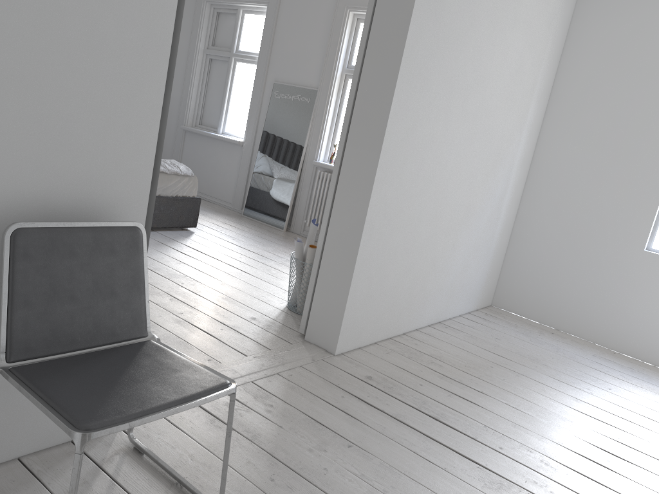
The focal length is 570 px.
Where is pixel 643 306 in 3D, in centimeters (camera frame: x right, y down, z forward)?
(234, 46, 425)

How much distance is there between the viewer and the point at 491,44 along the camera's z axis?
3.54m

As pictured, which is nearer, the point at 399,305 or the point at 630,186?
the point at 399,305

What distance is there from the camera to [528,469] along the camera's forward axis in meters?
2.38

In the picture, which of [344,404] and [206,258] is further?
[206,258]

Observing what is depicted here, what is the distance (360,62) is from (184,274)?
1929 millimetres

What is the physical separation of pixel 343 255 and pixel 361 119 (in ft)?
2.37

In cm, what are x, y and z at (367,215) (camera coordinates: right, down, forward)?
(20, -16, 298)

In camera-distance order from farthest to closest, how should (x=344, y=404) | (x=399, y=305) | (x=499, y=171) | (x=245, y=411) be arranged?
1. (x=499, y=171)
2. (x=399, y=305)
3. (x=344, y=404)
4. (x=245, y=411)

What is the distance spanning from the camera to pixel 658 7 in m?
4.13

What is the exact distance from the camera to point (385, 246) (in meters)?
3.22

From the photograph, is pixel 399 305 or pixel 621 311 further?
pixel 621 311

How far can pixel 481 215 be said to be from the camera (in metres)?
4.20

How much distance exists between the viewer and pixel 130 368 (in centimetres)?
157

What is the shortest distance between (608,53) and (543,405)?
2.81 metres

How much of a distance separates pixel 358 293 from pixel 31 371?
192cm

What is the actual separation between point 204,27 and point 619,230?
5.32m

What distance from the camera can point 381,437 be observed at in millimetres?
2383

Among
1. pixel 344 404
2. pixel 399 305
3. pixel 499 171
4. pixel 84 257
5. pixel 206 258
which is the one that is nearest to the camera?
pixel 84 257

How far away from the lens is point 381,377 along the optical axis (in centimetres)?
298

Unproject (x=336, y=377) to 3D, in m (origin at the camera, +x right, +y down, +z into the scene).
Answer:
(0.03, 0.66, 2.87)

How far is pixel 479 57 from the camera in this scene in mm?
3453

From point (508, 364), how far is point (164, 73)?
274 centimetres
